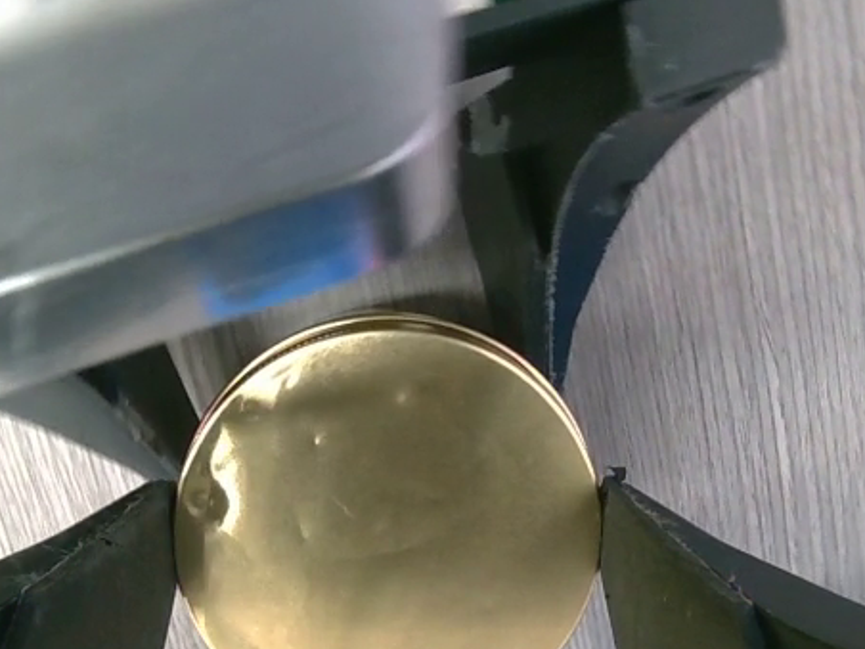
Query: Estimate depth: the gold lid.
[a] 0.139 m
[b] 0.045 m
[c] 0.025 m
[d] 0.079 m
Result: a
